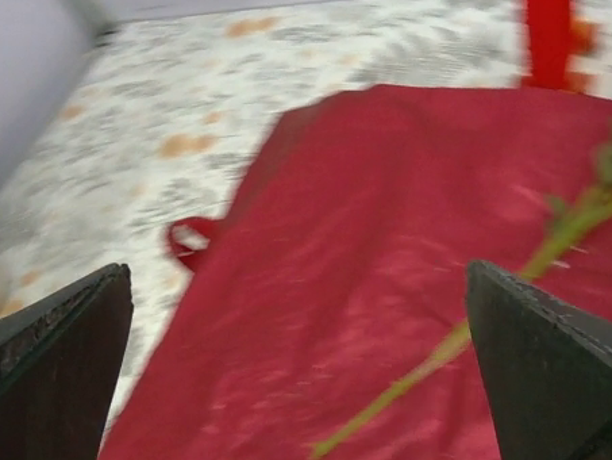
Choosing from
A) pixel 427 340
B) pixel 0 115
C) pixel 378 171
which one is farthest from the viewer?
pixel 0 115

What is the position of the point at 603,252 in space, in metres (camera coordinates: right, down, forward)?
(0.206, 0.015, 0.407)

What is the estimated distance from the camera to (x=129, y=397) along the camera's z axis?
486 millimetres

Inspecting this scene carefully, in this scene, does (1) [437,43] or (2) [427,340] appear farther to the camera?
(1) [437,43]

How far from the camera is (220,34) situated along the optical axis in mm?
766

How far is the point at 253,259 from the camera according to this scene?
51.4 centimetres

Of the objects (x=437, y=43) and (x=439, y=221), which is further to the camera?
(x=437, y=43)

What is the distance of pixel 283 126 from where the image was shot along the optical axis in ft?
1.987

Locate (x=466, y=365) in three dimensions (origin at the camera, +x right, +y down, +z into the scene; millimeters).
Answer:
(107, 91, 396)

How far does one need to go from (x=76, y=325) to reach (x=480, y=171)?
1.332 ft

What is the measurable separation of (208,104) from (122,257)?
0.692 feet

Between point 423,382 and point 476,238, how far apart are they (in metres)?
0.117

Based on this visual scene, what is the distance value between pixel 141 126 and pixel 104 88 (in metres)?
0.132

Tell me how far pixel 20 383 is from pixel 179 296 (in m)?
0.447

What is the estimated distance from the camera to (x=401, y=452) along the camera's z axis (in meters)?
0.383

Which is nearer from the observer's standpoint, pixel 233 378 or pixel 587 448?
pixel 587 448

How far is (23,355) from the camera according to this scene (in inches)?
3.64

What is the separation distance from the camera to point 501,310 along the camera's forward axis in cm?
12.4

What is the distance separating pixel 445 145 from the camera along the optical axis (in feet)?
1.595

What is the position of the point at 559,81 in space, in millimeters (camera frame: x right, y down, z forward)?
(203, -118, 462)

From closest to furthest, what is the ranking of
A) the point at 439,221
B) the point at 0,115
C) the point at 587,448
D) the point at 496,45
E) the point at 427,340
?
the point at 587,448 → the point at 427,340 → the point at 439,221 → the point at 496,45 → the point at 0,115

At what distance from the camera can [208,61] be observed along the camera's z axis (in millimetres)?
738

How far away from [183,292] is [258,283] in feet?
0.256
